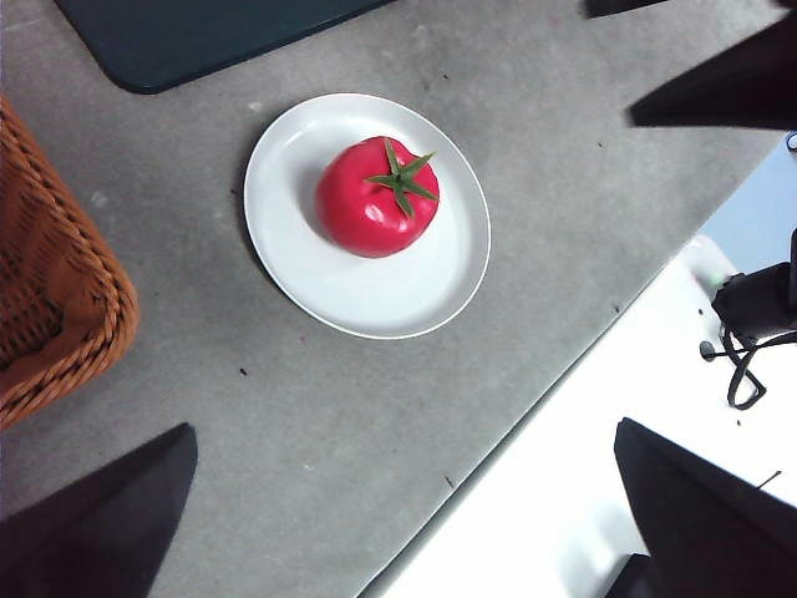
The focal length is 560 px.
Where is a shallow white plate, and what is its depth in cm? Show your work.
Position in the image: (405, 293)
Opposite edges: (274, 123), (460, 309)
Size in the image = √((460 − 274)² + (309 − 123)²) = 263 px
Physical size ≈ 18.8 cm
Depth = focal length × physical size / size in the image = 560 × 18.8 / 263 = 40.0 cm
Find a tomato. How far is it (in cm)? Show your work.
Position in the image: (377, 192)
Opposite edges: (355, 251), (400, 142)
Size in the image = √((400 − 355)² + (251 − 142)²) = 118 px
Physical size ≈ 8.0 cm
Depth = focal length × physical size / size in the image = 560 × 8.0 / 118 = 38.0 cm
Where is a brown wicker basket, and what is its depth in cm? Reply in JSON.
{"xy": [67, 295], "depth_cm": 30.4}
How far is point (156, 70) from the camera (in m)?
0.380
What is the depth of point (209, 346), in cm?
35.4
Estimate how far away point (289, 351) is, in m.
0.374
